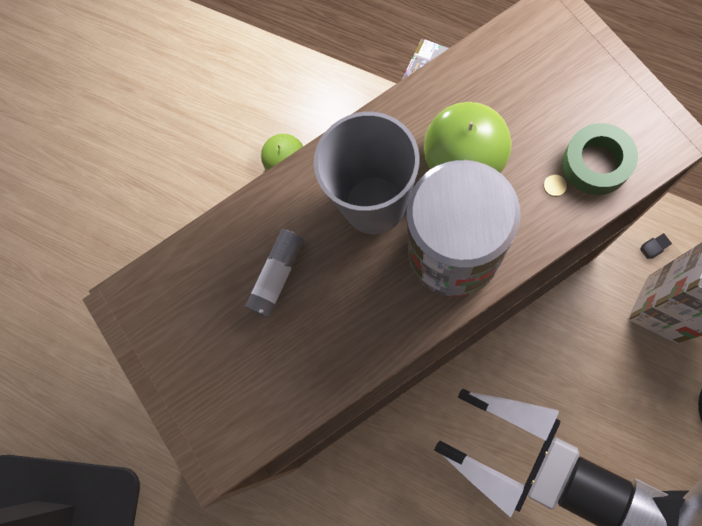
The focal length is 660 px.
Which is at less depth: the can at (460, 226) or point (88, 511)? Reply in plain English.
Looks like the can at (460, 226).
The battery at (275, 273) and the coin at (555, 185): distance? Reply in plain English.
Roughly 24cm.
The battery at (275, 273) is how far from the camera? Reply in plain English.
52cm from the camera.
From this vantage point, how far off is the plug at (655, 246)? Reply in plain English.
Estimated at 88cm.
How far is point (383, 226) from where the picture was taken? Reply in plain English.
Approximately 52cm.
Along the viewing direction, how far away is the coin at (555, 185)? Reply in plain English.
I'd say 54cm.
